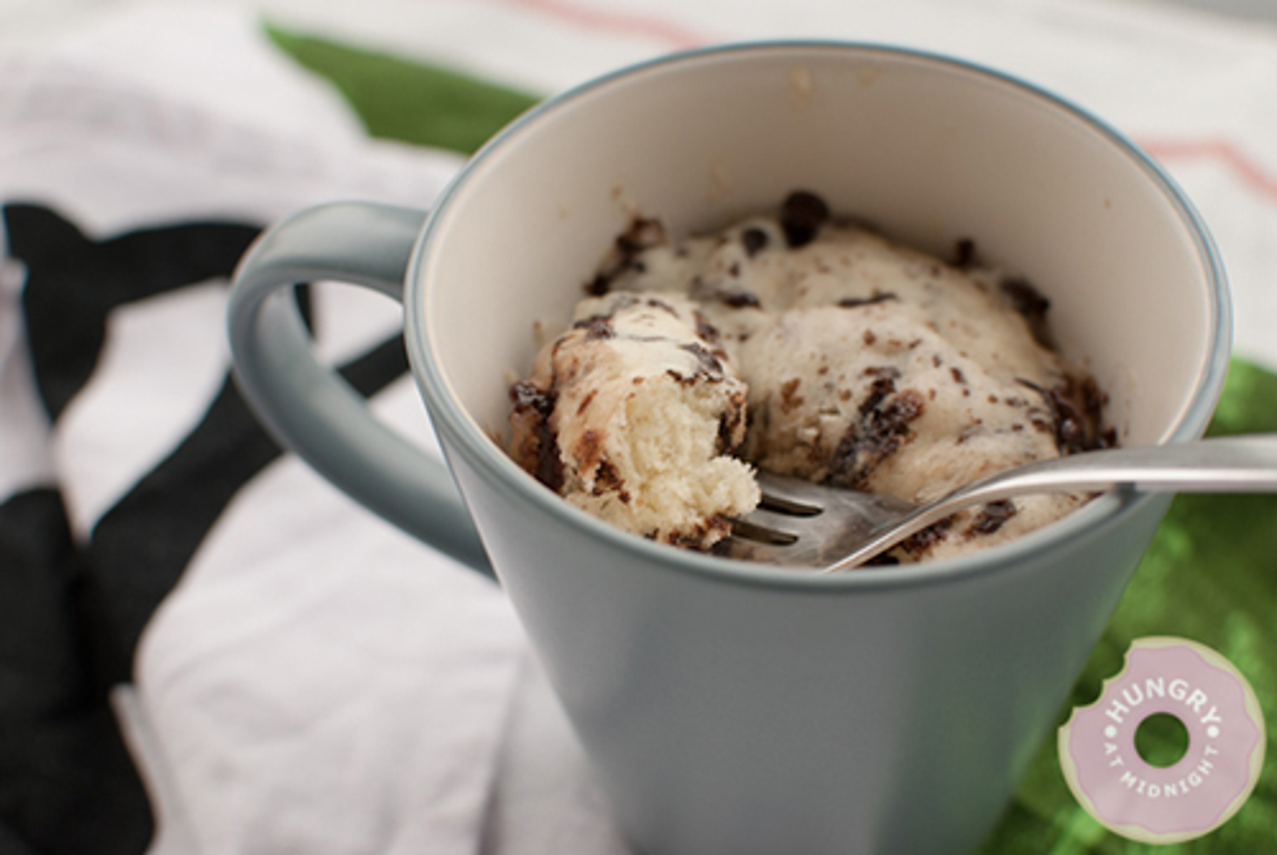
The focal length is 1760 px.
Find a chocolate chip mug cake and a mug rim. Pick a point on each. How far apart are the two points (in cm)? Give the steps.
Chocolate chip mug cake: pixel (798, 381), depth ≈ 21.0 cm
Mug rim: pixel (795, 575), depth ≈ 16.2 cm
Gap in the image plane ≈ 2.0 cm
Depth gap = 21.0 − 16.2 = 4.8 cm
Total distance = √(gap in the image plane² + depth gap²) = √(2.0² + 4.8²) = 5.2 cm
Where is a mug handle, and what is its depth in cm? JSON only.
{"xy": [320, 389], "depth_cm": 22.5}
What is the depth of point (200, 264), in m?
0.311
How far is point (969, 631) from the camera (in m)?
0.171
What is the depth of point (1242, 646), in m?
0.243
